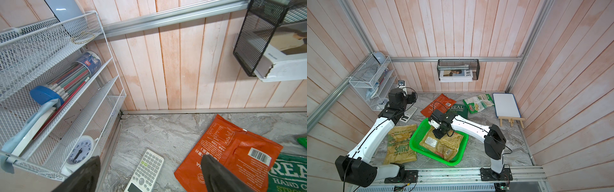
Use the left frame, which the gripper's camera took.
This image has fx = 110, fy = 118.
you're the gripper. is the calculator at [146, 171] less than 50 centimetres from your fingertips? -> yes
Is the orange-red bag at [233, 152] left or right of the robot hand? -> right
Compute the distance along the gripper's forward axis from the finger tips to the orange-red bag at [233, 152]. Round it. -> roughly 7 inches
